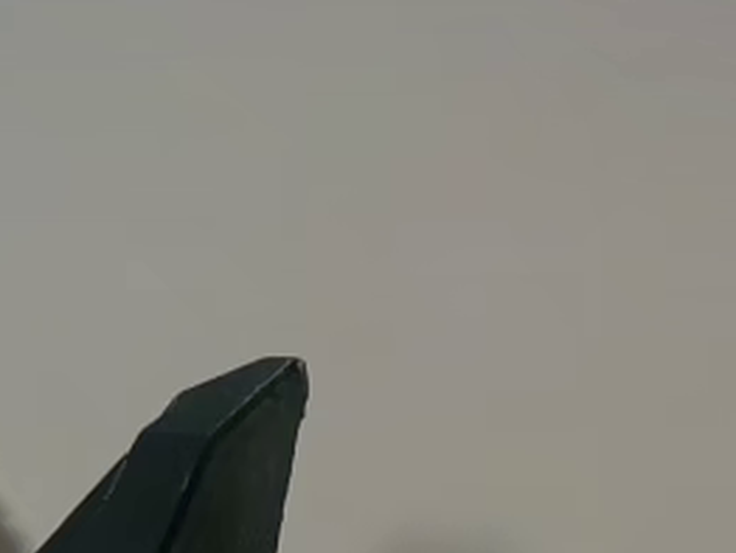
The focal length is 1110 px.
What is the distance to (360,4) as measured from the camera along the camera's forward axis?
0.33 m

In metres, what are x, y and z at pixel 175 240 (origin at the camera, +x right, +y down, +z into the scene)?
(-0.038, -0.007, 0.229)

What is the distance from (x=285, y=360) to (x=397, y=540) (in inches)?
1.90

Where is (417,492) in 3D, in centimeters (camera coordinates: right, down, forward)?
(0.8, 3.2, 16.3)

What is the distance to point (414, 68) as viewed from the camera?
11.22 inches

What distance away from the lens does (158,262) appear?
22.3 centimetres

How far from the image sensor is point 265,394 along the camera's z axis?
11.1 centimetres

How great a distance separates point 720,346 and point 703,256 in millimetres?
27

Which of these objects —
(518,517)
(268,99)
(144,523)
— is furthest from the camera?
(268,99)

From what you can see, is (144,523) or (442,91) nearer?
(144,523)

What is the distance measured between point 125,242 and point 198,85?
0.07 m

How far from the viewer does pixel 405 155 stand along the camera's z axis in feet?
0.81

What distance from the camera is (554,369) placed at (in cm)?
18.2

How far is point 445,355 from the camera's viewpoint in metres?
0.19

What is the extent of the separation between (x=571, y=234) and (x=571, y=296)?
0.02 metres

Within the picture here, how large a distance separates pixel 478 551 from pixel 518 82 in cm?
14.7

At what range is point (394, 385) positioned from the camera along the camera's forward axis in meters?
0.18

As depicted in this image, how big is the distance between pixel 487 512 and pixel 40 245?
0.12m

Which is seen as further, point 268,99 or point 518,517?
point 268,99

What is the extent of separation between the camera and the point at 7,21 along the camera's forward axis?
1.135 ft

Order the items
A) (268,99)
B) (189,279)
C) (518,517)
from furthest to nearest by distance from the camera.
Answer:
(268,99) > (189,279) > (518,517)

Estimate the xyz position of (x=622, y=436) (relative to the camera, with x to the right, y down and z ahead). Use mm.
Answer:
(39, 25, 166)

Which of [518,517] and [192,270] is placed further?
[192,270]
